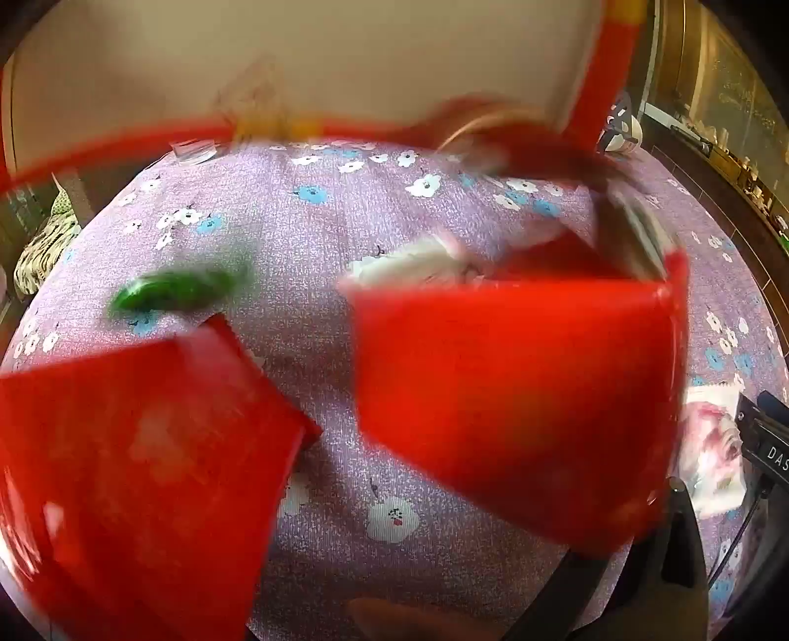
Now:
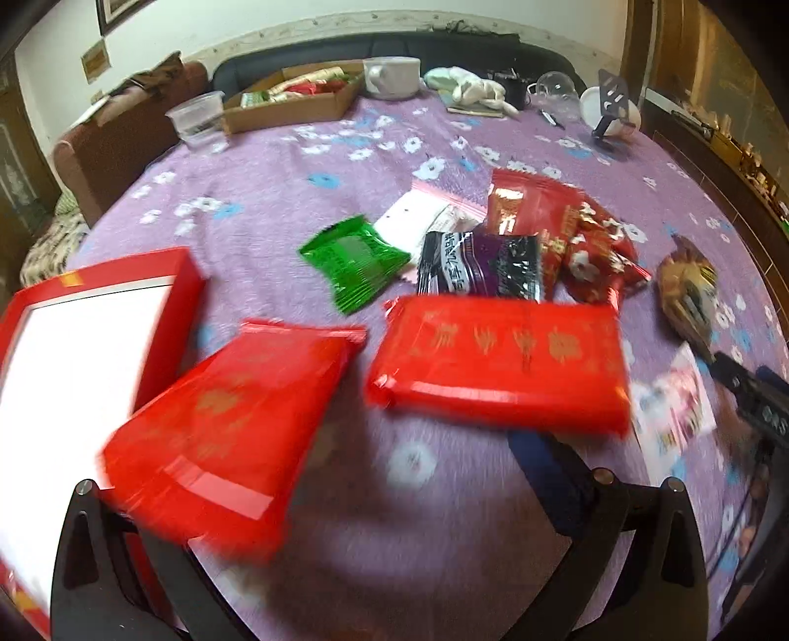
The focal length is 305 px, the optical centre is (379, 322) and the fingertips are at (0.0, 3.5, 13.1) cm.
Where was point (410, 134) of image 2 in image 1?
[404, 148]
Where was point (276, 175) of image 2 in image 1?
[262, 187]
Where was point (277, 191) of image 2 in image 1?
[261, 204]
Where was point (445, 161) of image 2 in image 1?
[441, 178]
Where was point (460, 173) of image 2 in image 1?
[457, 192]
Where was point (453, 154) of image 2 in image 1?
[450, 168]
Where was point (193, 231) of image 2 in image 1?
[171, 247]
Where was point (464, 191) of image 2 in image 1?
[461, 214]
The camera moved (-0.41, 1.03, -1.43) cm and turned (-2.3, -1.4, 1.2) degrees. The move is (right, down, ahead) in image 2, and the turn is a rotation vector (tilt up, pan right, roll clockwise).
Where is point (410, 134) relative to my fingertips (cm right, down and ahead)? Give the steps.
In image 1: (404, 148)
Lens distortion: too large to triangulate
Estimated depth ≈ 24.9 cm
Right of the camera ≈ 3.0 cm
Down from the camera ≈ -17.9 cm
Offset = (right, down, depth) - fingertips = (3.0, -17.9, 24.9) - (0.0, 3.5, 13.1) = (3.0, -21.4, 11.8) cm
Between the fingers? no
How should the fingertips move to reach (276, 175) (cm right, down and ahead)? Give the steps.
In image 1: (262, 187)
Lens distortion: too large to triangulate
Estimated depth ≈ 23.0 cm
Right of the camera ≈ -8.8 cm
Down from the camera ≈ -12.7 cm
Offset = (right, down, depth) - fingertips = (-8.8, -12.7, 23.0) - (0.0, 3.5, 13.1) = (-8.8, -16.2, 9.9) cm
Between the fingers? no
